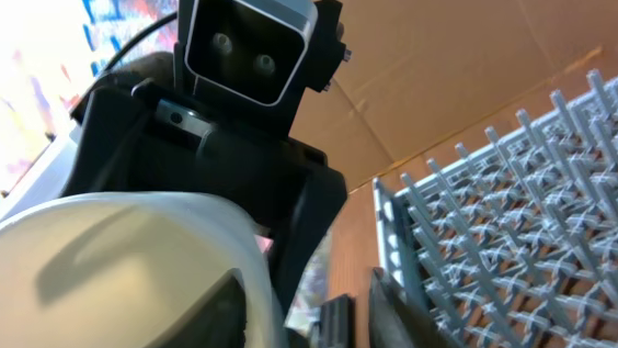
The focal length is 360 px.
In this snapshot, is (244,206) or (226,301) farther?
(244,206)

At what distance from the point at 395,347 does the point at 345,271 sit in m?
0.660

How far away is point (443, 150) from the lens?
32.26 inches

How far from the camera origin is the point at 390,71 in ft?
2.568

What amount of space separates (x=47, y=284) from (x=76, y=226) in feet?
0.063

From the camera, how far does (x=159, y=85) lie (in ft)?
0.511

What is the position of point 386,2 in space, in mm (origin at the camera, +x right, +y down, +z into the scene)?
(157, -348, 716)

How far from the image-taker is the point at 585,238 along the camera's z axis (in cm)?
43.2

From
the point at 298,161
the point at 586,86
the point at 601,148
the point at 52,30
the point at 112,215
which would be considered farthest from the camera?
the point at 52,30

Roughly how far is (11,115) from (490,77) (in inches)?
48.28

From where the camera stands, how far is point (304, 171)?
161 millimetres

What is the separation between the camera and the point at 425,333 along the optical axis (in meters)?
0.066

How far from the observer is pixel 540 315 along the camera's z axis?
0.400 metres

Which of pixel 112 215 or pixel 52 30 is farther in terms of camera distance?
pixel 52 30

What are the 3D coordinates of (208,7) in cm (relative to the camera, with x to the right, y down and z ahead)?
(-3.6, -6.0, 12.6)

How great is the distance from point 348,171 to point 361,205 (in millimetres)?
102

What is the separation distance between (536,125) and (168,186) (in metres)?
0.609

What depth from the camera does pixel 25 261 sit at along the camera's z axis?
0.339 feet

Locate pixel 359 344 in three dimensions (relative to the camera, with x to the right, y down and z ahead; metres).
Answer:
(0.077, 0.257, 0.542)

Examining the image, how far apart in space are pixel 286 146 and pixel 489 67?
741mm

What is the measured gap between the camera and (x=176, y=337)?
0.210 ft

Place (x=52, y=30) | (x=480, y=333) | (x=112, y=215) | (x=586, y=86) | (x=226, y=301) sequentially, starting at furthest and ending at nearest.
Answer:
1. (x=52, y=30)
2. (x=586, y=86)
3. (x=480, y=333)
4. (x=112, y=215)
5. (x=226, y=301)
